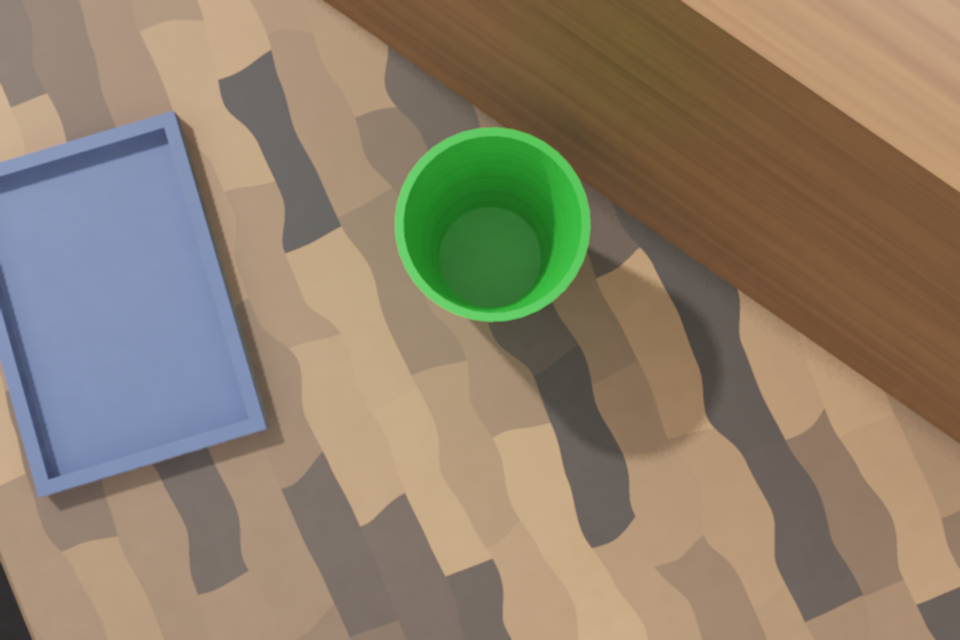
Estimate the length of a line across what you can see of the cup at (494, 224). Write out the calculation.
True size: about 6.9 cm
Edge pixels: (395, 224), (589, 224)
Size in the image = 589 - 395 = 194 px
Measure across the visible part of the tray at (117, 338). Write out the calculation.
True size: about 13.9 cm
Edge pixels: (61, 144), (154, 463)
Size in the image = sqrt((154 - 61)^2 + (463 - 144)^2) = 332 px
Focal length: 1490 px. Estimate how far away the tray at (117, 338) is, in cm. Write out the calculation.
Distance from the camera = focal length * true size / size in the image = 1490 * 13.9 / 332 = 62.4 cm
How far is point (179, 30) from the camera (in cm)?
64.0
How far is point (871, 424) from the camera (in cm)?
62.7
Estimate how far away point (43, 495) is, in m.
0.612
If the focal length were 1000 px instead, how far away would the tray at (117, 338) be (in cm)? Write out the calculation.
Distance from the camera = focal length * true size / size in the image = 1000 * 13.9 / 332 = 41.9 cm
